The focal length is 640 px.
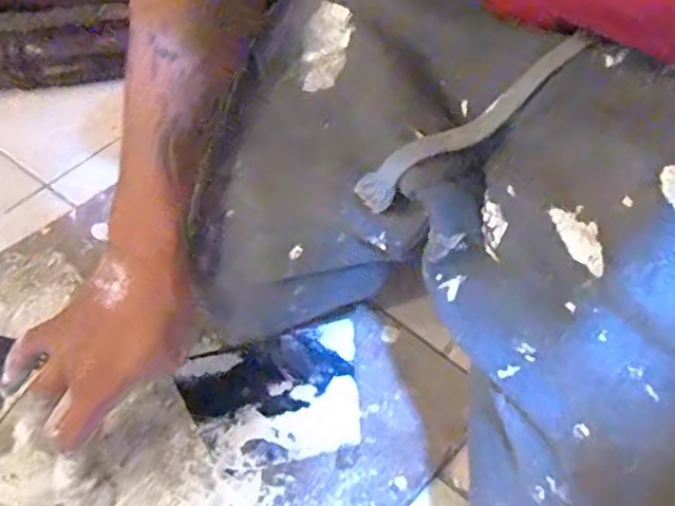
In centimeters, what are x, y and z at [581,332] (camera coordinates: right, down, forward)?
(11.4, 3.6, 31.9)

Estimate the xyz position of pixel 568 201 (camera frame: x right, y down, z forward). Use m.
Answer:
(0.116, -0.027, 0.340)

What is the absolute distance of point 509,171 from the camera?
36.2 centimetres

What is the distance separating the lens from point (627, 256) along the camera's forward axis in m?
0.316

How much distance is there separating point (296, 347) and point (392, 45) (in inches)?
9.07

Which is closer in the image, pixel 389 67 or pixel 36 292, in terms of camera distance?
pixel 389 67

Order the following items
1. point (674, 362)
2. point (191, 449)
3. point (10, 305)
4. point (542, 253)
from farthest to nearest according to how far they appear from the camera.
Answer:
point (10, 305), point (191, 449), point (542, 253), point (674, 362)

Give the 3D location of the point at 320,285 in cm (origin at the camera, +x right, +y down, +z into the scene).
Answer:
(-1.4, 2.5, 51.2)

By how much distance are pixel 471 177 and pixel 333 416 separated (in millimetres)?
194

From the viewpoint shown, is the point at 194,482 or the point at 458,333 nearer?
the point at 458,333

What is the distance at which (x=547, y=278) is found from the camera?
1.100 ft

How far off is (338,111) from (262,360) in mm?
195

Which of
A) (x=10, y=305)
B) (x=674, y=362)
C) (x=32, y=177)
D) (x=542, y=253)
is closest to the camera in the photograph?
(x=674, y=362)

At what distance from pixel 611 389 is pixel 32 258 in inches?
18.12

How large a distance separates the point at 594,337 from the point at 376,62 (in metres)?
0.194

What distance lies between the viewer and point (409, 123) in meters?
0.389

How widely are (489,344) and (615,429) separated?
0.221ft

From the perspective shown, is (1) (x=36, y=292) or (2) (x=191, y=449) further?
(1) (x=36, y=292)

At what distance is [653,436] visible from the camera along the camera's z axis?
29.9 cm

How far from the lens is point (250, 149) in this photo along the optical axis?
1.341 ft

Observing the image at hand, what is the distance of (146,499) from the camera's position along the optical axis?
41.3 cm

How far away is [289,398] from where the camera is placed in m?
0.463

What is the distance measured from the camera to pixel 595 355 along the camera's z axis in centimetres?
31.5
